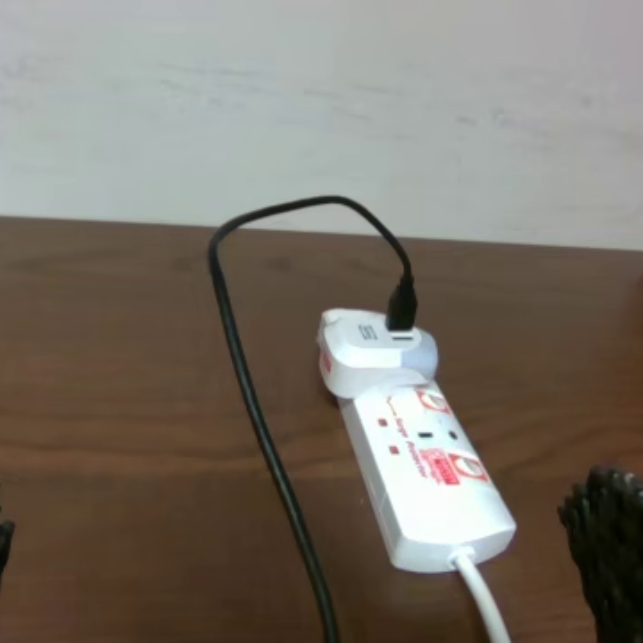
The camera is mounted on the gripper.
The distance from the fingertips to the black plug at x=404, y=300 is 0.289 metres.
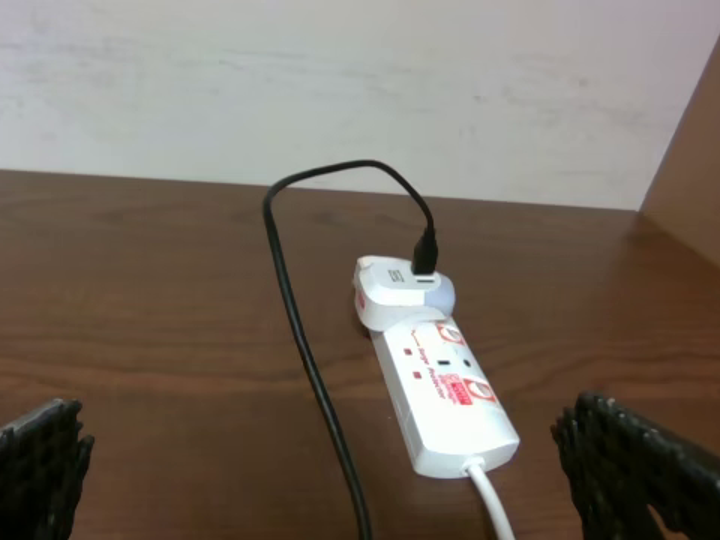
The distance from the fingertips to the black plug at x=426, y=248 is 0.281 metres.
